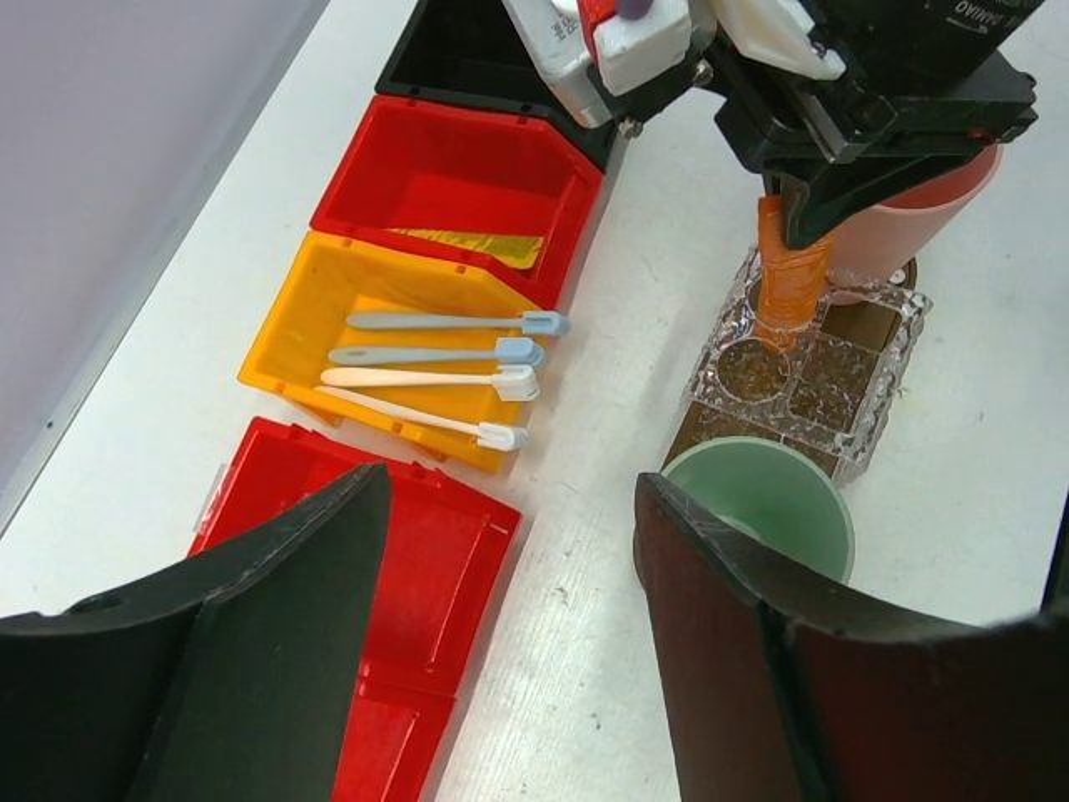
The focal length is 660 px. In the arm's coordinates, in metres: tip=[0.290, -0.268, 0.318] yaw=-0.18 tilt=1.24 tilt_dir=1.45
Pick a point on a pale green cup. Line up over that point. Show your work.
Pale green cup: pixel (759, 485)
Going straight down, the gripper lands at: (606, 589)
Offset right in the image ≈ 0.084 m
Offset up in the image ≈ 0.041 m
Image right, in the arm's axes = (cos(yaw), sin(yaw)) = (cos(-0.18), sin(-0.18)) = (0.984, -0.179)
Image up, in the arm's axes = (-sin(yaw), cos(yaw)) = (0.179, 0.984)
Move = offset right × image right + offset up × image up = 0.084 × (0.984, -0.179) + 0.041 × (0.179, 0.984) = (0.090, 0.025) m
Target = tip + move = (0.290, -0.268) + (0.090, 0.025) = (0.380, -0.243) m
Distance to move = √(0.090² + 0.025²) = 0.093 m
Lined up to begin with (within 0.02 m)? 0.093 ≥ 0.02, so no
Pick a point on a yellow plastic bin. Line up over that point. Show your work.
Yellow plastic bin: pixel (339, 276)
Going straight down, the gripper lands at: (606, 589)
Offset right in the image ≈ -0.193 m
Offset up in the image ≈ 0.227 m
Image right, in the arm's axes = (cos(yaw), sin(yaw)) = (cos(-0.18), sin(-0.18)) = (0.984, -0.179)
Image up, in the arm's axes = (-sin(yaw), cos(yaw)) = (0.179, 0.984)
Move = offset right × image right + offset up × image up = -0.193 × (0.984, -0.179) + 0.227 × (0.179, 0.984) = (-0.149, 0.258) m
Target = tip + move = (0.290, -0.268) + (-0.149, 0.258) = (0.141, -0.010) m
Distance to move = √((-0.149)² + 0.258²) = 0.298 m
Lined up to begin with (within 0.02 m)? 0.298 ≥ 0.02, so no
